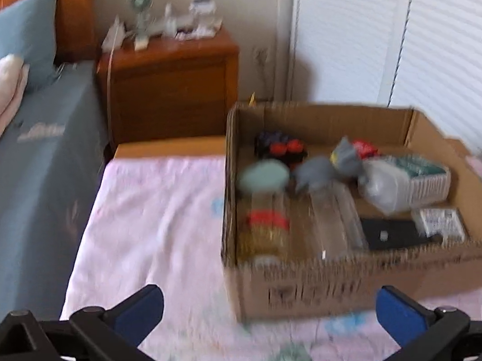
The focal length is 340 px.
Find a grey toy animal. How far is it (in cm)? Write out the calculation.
Location: (345, 163)
Edges: (295, 184), (358, 153)
Span in the image = √((358 - 295)² + (184 - 153)²) = 70 px
Physical span ≈ 6.8 cm
Depth = focal length · physical span / span in the image = 340 · 6.8 / 70 = 33.0 cm
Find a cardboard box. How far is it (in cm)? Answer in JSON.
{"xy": [307, 285], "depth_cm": 23.1}
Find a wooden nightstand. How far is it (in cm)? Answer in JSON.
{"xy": [174, 88], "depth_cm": 103.4}
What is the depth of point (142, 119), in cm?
107.4
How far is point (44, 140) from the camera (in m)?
0.618
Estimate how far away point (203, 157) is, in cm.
42.5
